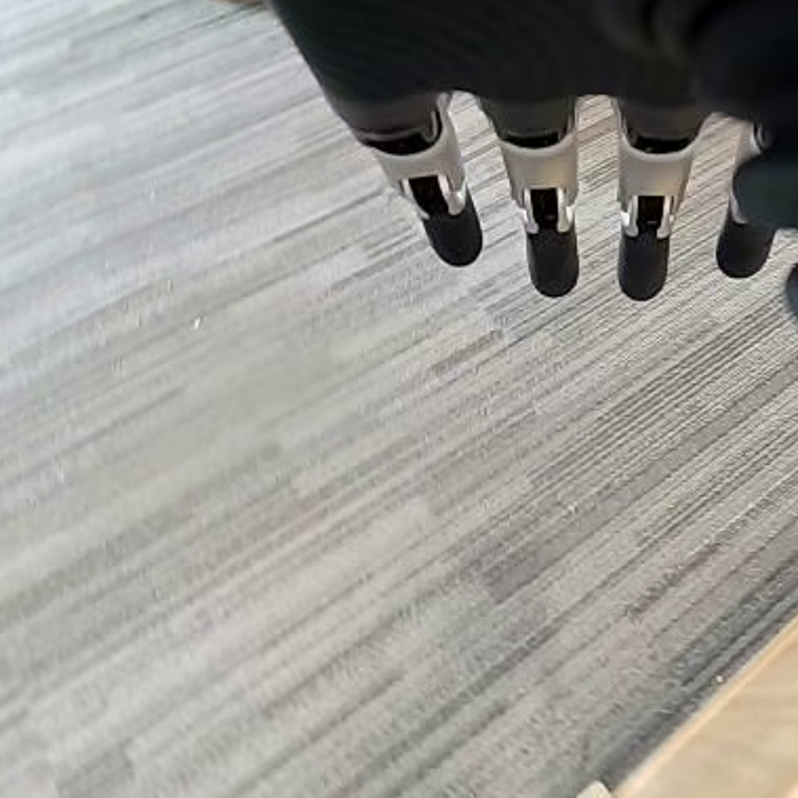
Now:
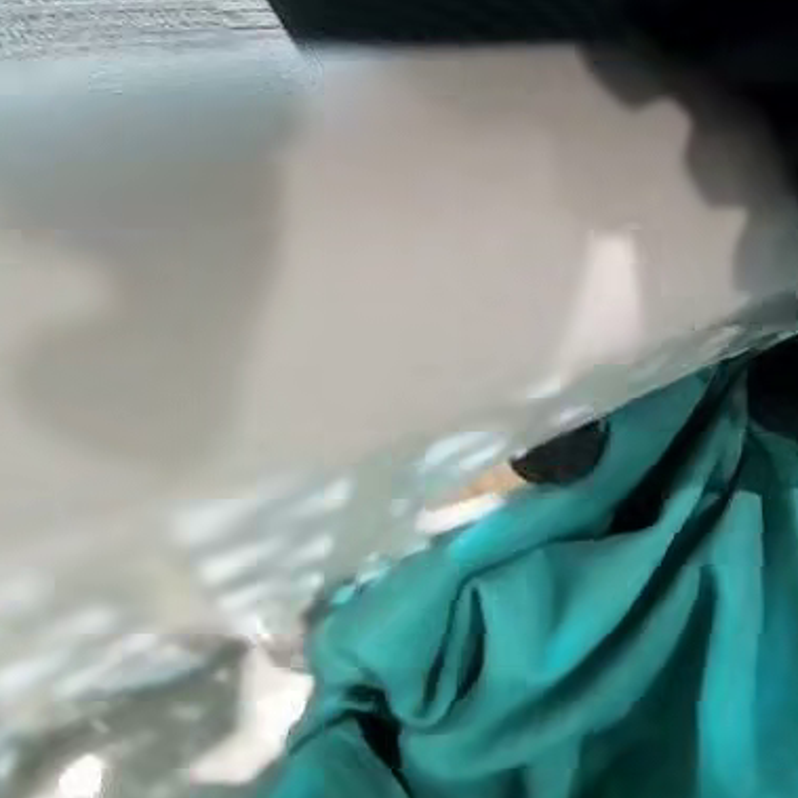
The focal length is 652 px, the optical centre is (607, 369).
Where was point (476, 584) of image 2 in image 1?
out of view
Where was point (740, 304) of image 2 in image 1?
out of view
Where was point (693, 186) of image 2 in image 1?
out of view
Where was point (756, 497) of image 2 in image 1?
out of view
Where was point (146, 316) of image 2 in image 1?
out of view
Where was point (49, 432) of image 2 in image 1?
out of view
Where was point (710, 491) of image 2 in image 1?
out of view
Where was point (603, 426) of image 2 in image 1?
out of view
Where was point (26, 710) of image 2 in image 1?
out of view
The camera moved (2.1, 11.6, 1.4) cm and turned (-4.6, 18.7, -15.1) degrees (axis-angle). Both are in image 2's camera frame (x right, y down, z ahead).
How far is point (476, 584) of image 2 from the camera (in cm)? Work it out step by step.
In image 1: out of view, so can't triangulate
Depth by eye ≈ 10.6 cm
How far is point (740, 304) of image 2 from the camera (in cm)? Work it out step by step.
In image 1: out of view, so can't triangulate
Depth by eye ≈ 7.2 cm
